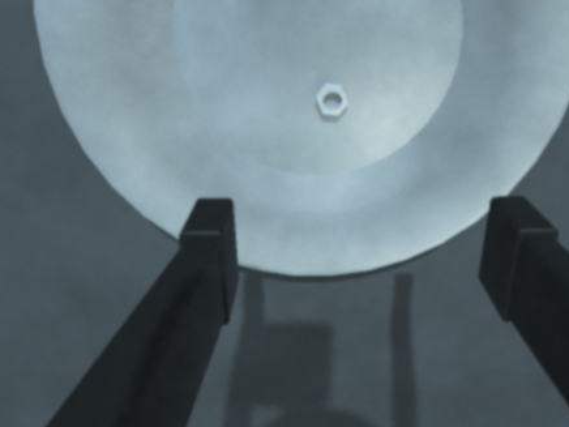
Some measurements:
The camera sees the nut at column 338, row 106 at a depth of 8.5 inches.
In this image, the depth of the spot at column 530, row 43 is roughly 7.6 inches.
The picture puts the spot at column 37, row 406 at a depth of 12.9 inches.
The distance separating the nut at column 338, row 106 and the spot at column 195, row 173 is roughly 3.0 inches.
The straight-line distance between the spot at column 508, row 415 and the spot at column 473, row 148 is 8.3 inches.
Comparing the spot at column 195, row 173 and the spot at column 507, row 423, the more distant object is the spot at column 507, row 423.
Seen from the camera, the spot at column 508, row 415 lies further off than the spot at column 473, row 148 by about 4.2 inches.
